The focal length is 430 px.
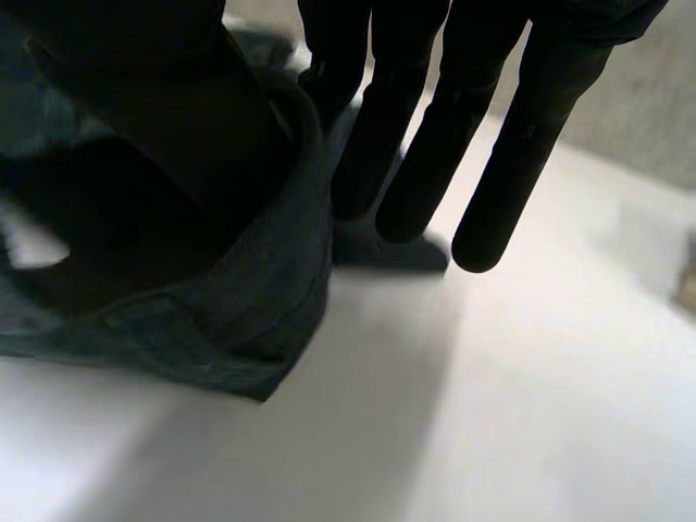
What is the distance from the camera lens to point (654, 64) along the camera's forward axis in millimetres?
558

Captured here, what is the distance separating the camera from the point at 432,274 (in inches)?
9.67

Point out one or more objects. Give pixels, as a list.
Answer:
- thick hem (228, 317)

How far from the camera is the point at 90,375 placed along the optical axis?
0.528ft

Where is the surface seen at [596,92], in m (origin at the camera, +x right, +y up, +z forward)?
(0.355, 0.232, 0.597)

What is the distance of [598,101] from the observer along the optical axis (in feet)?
1.975

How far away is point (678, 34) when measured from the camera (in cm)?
53.5

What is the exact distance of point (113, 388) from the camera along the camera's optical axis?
160 mm

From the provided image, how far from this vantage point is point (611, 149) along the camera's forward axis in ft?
2.033

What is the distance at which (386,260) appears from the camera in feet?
0.795
